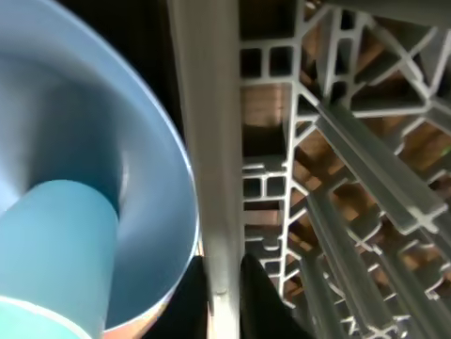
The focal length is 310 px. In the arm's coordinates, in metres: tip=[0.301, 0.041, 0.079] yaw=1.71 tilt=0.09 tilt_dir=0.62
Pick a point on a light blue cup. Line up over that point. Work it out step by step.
Light blue cup: pixel (40, 112)
Spot straight below the gripper: (213, 280)
Gap right in the picture ≈ -0.085 m
Gap up in the picture ≈ 0.025 m
Picture right, in the arm's axes = (cos(yaw), sin(yaw)) = (cos(1.71), sin(1.71)) = (-0.139, 0.990)
Picture up, in the arm's axes = (-sin(yaw), cos(yaw)) = (-0.990, -0.139)
Move = gap right * picture right + gap up * picture up = -0.085 * (-0.139, 0.990) + 0.025 * (-0.990, -0.139) = (-0.013, -0.088) m
Target = tip + move = (0.301, 0.041) + (-0.013, -0.088) = (0.288, -0.047) m
Length of the move = sqrt((-0.013)^2 + (-0.088)^2) = 0.089 m
Lined up before moving (within 0.02 m)? 0.089 >= 0.02, so no
